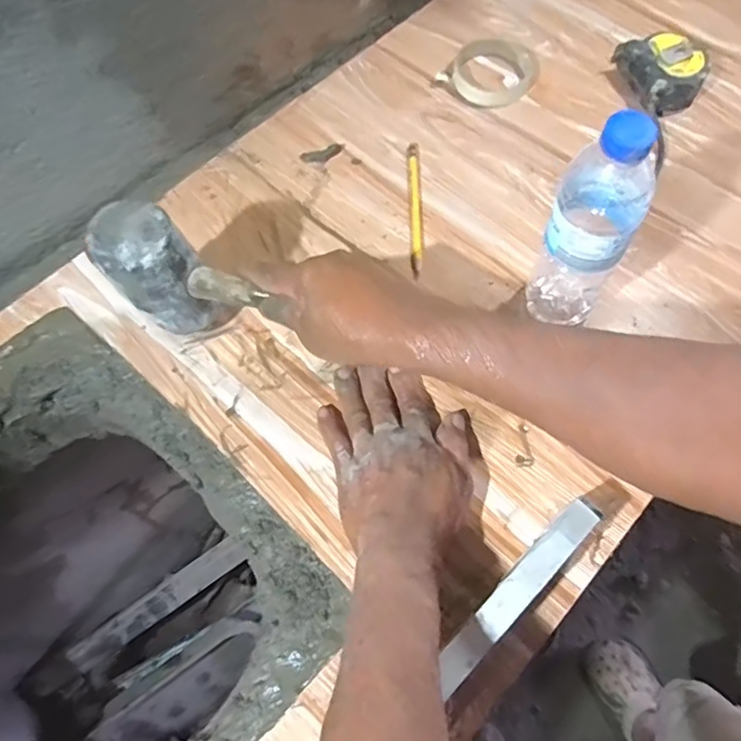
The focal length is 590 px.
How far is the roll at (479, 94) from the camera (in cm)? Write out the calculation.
Opposite edges: (435, 78), (537, 78)
Actual size parallel to the image plane ≈ 11.5 cm
Size in the image = 537 − 435 = 102 px
Distance = focal length × actual size / size in the image = 590 × 11.5 / 102 = 66.5 cm
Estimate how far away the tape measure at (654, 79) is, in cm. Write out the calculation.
Opposite edges: (612, 63), (708, 63)
Actual size parallel to the image plane ≈ 10.7 cm
Size in the image = 708 − 612 = 96 px
Distance = focal length × actual size / size in the image = 590 × 10.7 / 96 = 65.8 cm
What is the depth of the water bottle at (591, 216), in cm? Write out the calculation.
Opposite edges: (648, 116), (536, 318)
Actual size parallel to the image plane ≈ 17.9 cm
Size in the image = √((648 − 536)² + (318 − 116)²) = 231 px
Distance = focal length × actual size / size in the image = 590 × 17.9 / 231 = 45.7 cm
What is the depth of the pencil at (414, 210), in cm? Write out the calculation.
Opposite edges: (412, 142), (418, 277)
Actual size parallel to the image plane ≈ 13.3 cm
Size in the image = √((418 − 412)² + (277 − 142)²) = 135 px
Distance = focal length × actual size / size in the image = 590 × 13.3 / 135 = 58.1 cm
